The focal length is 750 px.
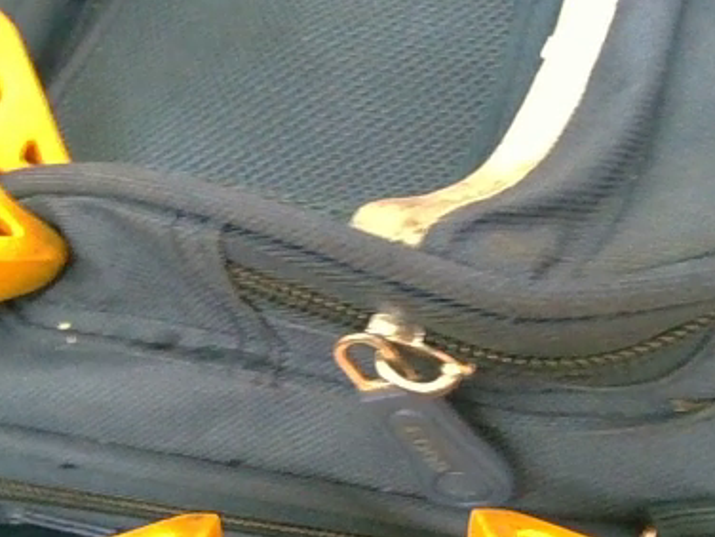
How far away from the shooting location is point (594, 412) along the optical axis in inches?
3.97

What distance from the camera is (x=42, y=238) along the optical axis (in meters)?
0.102

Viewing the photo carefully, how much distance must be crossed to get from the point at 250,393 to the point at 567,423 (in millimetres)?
44

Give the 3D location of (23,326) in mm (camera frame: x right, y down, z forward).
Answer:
(-49, 9, 108)

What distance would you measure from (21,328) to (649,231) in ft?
0.286

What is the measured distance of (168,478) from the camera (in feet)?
0.364

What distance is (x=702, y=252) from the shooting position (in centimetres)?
8.4

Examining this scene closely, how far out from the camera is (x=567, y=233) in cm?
9.0

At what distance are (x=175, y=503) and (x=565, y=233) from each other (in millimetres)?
71

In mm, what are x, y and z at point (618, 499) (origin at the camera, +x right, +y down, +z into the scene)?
(36, 32, 103)

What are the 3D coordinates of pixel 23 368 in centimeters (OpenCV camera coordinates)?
(-4.8, 1.4, 10.7)

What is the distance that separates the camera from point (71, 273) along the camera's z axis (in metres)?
0.106

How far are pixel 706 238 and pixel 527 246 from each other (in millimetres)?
20

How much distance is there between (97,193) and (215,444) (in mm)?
39

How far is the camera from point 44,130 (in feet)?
0.364

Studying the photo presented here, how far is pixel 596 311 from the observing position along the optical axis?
0.273 ft

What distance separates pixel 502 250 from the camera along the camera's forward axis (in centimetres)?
8.8

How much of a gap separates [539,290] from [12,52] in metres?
0.085
